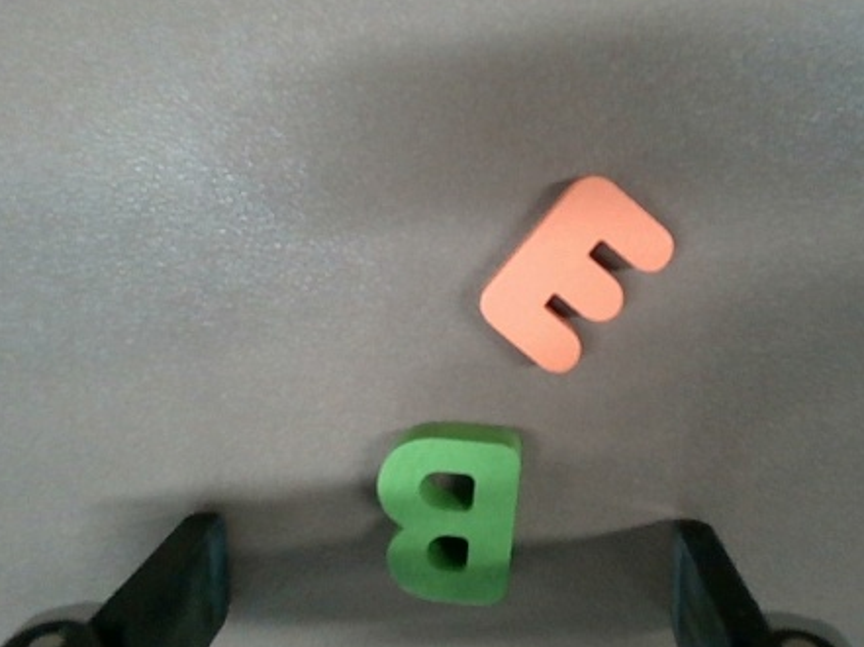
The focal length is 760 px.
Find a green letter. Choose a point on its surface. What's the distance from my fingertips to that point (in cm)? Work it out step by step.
Where the fingertips would meet: pixel (450, 556), depth ≈ 16.4 cm
Green letter: pixel (449, 475), depth ≈ 14.5 cm
Forward = object depth - fingertip depth = 14.5 - 16.4 = -1.9 cm
Right of the fingertips ≈ 0.1 cm
Down from the fingertips ≈ -2.3 cm
Distance = √(forward² + right² + down²) = √((-1.9)² + 0.1² + (-2.3)²) = 3.0 cm
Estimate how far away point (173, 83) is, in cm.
13.7
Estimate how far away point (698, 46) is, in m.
0.135
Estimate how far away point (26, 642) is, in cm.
10.4
